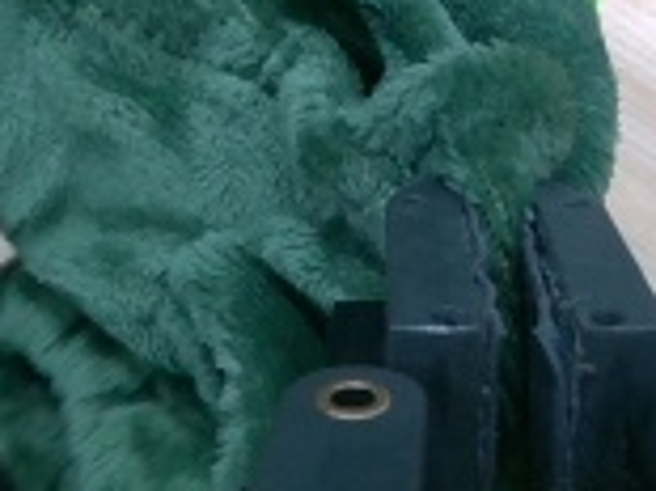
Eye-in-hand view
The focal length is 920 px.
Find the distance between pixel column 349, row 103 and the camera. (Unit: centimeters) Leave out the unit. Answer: 12.0
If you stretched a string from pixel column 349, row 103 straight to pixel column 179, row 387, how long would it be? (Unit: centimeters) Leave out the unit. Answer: 5.1
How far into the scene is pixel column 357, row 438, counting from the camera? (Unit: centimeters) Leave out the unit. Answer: 6.7
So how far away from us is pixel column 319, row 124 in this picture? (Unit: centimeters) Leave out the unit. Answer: 11.5
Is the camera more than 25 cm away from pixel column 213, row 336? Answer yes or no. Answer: no
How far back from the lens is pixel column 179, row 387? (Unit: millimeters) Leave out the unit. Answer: 140
